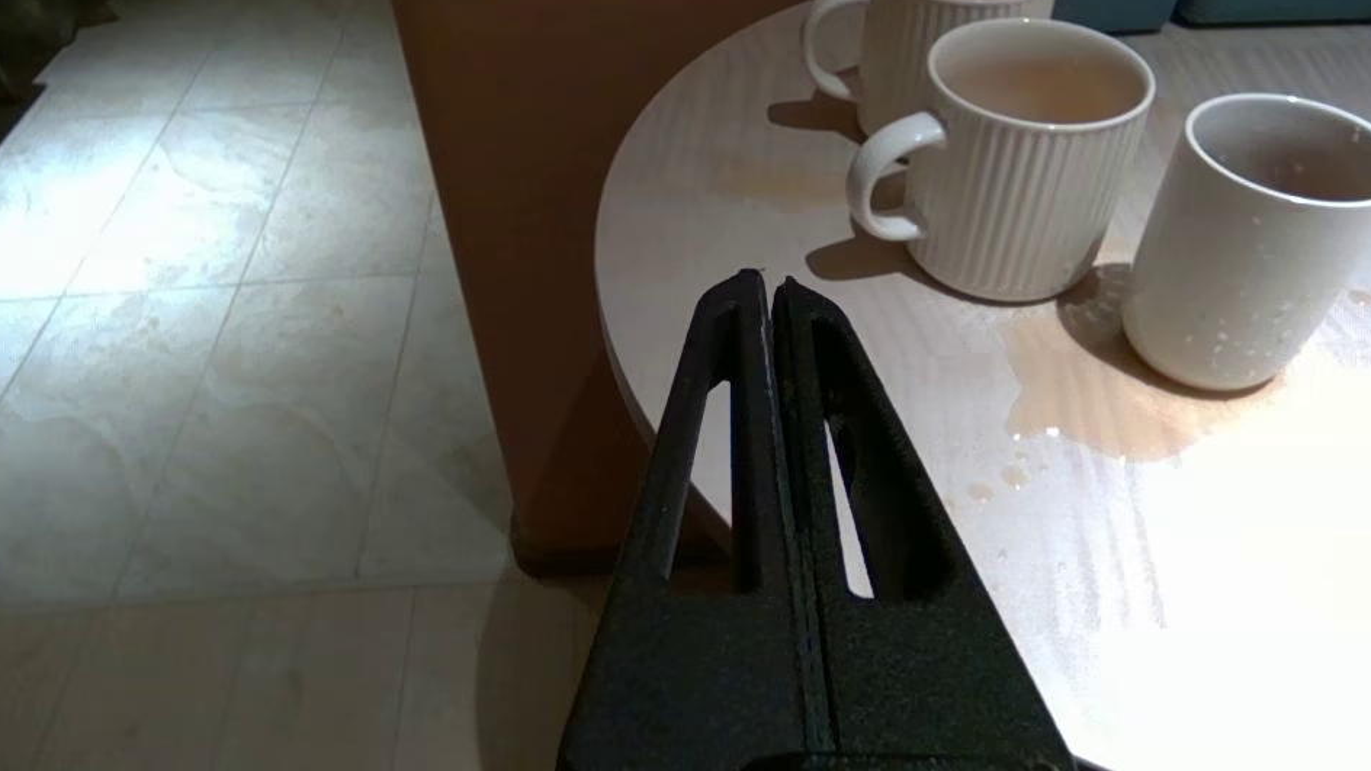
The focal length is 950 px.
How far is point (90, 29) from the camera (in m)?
2.26
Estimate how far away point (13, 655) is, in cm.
116.5
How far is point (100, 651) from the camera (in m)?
1.16
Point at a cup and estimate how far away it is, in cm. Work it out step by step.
Pixel: (1272, 278)
Edge pixels: (1206, 387), (1317, 104)
Size in the image = sqrt((1317 - 1206)^2 + (387 - 104)^2) = 304 px
Actual size: about 12.0 cm
Depth = focal length * actual size / size in the image = 950 * 12.0 / 304 = 37.5 cm
